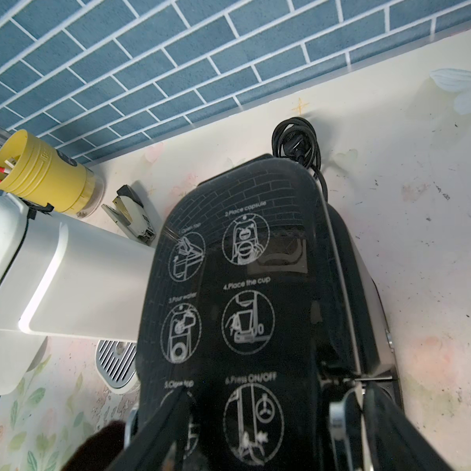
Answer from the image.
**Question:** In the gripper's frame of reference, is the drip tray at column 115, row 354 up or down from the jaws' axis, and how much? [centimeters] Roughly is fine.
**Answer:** down by 24

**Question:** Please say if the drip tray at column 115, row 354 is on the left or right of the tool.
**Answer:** left

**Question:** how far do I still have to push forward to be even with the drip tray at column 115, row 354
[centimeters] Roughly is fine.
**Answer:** 23

